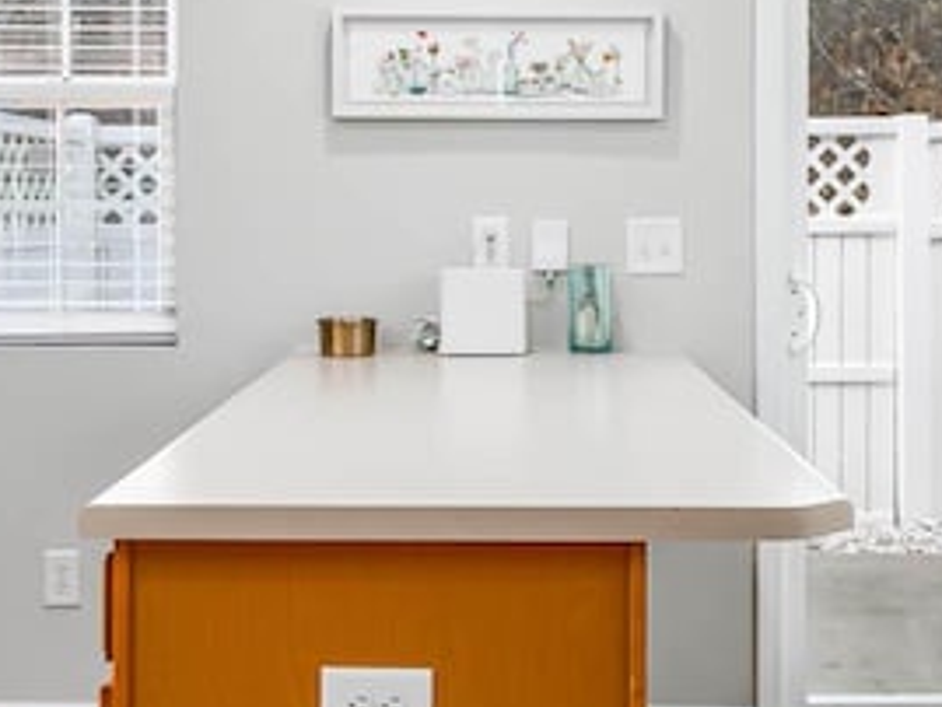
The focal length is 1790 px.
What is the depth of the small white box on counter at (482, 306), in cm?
387.3
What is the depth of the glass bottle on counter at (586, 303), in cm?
395.1
